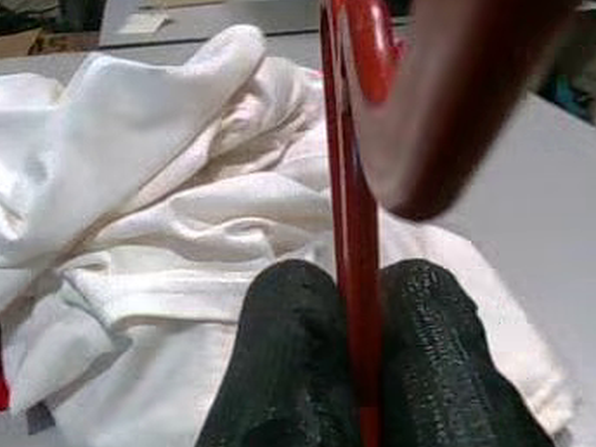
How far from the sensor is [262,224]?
25.2 centimetres

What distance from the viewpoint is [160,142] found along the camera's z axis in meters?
0.275

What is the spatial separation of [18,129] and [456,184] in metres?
0.242

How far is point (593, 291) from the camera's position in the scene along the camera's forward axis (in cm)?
34.4

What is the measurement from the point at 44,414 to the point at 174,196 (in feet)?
0.317

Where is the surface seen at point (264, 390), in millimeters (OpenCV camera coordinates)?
(-3, 15, 65)

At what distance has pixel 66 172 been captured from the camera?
0.258m

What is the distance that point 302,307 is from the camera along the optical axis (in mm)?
74

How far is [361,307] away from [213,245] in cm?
17.2

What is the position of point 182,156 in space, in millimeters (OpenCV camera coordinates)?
(-46, -27, 281)

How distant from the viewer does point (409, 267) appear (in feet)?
0.275

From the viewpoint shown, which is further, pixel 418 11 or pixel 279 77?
pixel 279 77

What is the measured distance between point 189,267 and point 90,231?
43mm

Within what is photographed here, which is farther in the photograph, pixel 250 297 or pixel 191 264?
pixel 191 264

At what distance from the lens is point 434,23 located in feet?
0.163

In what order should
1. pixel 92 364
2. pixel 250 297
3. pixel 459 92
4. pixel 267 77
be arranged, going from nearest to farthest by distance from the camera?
pixel 459 92 → pixel 250 297 → pixel 92 364 → pixel 267 77

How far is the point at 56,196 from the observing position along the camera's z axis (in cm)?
25.6

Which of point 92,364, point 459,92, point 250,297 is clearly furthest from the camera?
point 92,364

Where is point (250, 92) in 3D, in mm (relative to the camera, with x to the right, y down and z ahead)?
(-23, -61, 328)

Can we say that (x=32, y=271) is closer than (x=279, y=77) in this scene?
Yes

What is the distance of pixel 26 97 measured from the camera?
11.03 inches

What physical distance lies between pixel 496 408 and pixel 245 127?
0.259 meters

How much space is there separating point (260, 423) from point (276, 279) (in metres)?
0.021
